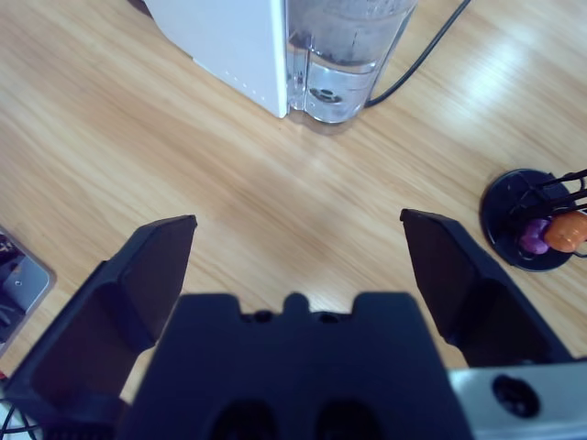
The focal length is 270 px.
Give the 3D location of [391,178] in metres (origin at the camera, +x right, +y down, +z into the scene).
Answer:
(0.098, -0.059, 0.296)

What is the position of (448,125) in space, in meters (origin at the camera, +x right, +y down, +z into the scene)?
(0.167, -0.121, 0.306)

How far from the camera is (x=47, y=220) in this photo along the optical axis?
0.911 ft

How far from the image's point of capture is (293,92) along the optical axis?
25.9cm

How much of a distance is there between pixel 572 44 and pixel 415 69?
0.731 ft

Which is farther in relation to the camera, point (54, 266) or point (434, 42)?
point (434, 42)

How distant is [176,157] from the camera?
0.292 meters

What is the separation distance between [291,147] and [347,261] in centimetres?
13.8

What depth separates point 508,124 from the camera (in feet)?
1.009

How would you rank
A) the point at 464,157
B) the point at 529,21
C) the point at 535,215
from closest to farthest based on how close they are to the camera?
1. the point at 535,215
2. the point at 464,157
3. the point at 529,21

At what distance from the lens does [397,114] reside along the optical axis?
306 mm

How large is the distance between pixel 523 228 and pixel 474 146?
0.340ft

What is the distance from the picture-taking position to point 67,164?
28.7cm

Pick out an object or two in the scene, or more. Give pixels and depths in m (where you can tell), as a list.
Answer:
- orange capsule (569, 229): 0.218 m
- purple capsule (534, 236): 0.249 m
- black cable (421, 58)

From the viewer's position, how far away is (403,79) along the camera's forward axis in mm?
308

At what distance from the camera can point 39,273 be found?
0.261 m

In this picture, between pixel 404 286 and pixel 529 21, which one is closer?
pixel 404 286

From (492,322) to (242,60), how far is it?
269 mm
